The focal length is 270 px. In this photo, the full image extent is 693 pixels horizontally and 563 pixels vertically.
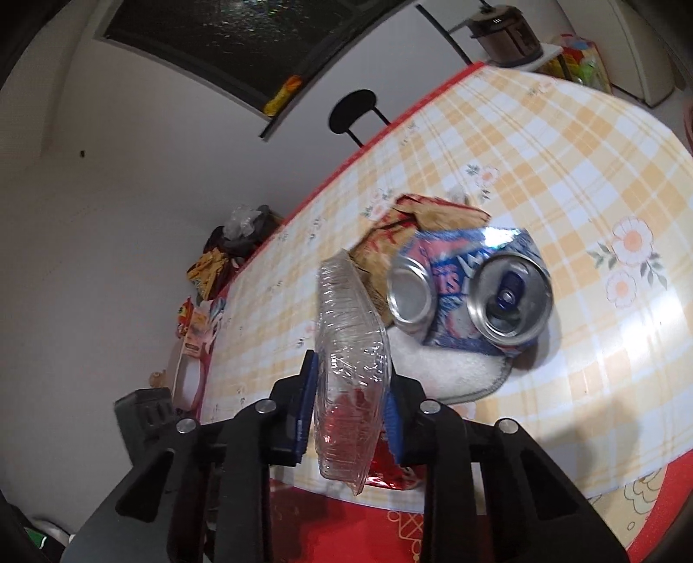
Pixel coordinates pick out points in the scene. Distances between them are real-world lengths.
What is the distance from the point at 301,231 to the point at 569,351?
0.572 metres

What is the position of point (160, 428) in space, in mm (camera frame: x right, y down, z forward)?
(-159, 121, 165)

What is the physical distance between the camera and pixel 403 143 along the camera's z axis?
1.392 ft

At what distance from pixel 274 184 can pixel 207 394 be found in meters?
1.156

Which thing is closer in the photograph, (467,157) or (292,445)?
(292,445)

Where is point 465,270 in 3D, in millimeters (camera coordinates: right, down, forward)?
(80, -12, 164)

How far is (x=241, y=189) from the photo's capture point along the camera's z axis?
140.7 centimetres

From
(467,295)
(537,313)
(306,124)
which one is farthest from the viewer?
(306,124)

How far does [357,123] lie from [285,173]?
1.584 feet

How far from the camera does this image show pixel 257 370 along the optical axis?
0.491 metres

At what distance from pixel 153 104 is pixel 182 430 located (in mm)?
1662

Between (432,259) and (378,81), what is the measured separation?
128.9 cm

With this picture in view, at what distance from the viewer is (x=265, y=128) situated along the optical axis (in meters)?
1.154

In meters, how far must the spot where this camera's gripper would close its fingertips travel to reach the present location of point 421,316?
0.075

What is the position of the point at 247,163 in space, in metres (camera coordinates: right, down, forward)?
(-0.539, -0.688, 1.294)

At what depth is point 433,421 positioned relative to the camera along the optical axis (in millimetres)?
71

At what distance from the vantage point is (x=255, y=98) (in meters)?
1.096

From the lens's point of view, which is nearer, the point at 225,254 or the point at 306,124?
the point at 306,124

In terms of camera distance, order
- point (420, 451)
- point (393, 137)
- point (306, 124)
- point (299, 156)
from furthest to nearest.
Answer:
point (299, 156), point (306, 124), point (393, 137), point (420, 451)

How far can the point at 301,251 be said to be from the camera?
558 mm

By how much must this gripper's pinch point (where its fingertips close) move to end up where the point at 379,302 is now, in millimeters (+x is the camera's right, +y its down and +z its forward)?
(30, -24, 110)

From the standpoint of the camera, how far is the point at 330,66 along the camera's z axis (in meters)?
0.933

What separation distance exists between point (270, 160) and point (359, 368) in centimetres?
144.8

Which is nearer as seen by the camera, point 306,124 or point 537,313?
point 537,313

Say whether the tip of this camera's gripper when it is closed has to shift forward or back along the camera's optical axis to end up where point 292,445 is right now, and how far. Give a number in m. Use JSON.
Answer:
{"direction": "back", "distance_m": 0.062}

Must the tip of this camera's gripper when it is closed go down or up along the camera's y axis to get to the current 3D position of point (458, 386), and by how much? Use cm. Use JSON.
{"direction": "down", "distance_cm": 3.8}

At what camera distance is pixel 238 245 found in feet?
4.314
